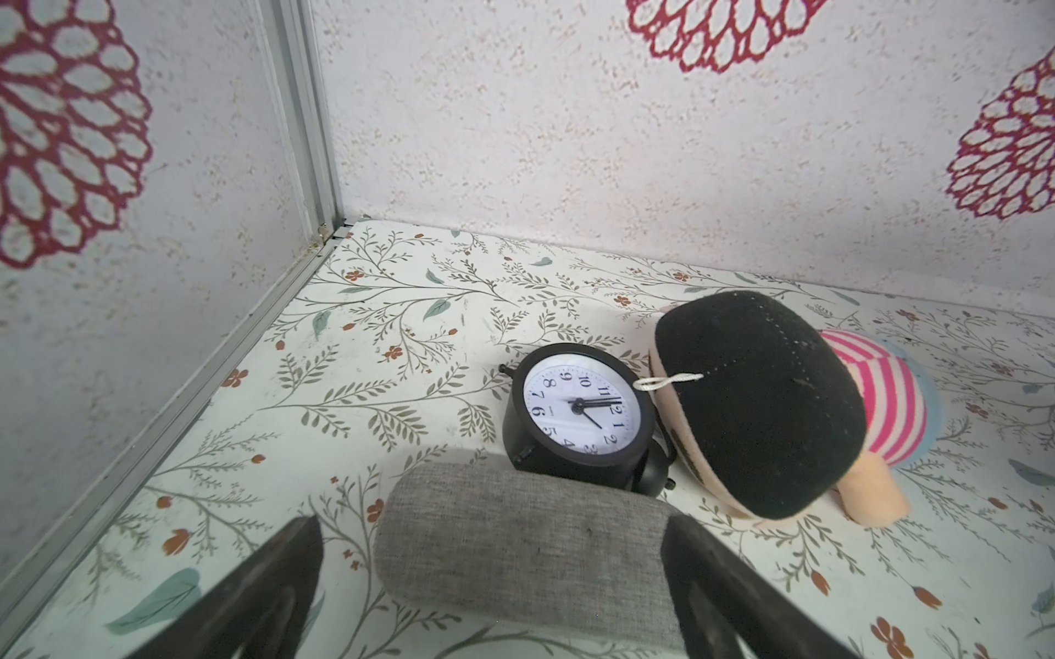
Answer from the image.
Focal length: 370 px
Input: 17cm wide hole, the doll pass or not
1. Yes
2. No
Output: 1
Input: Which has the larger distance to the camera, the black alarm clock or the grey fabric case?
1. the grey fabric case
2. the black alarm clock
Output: 2
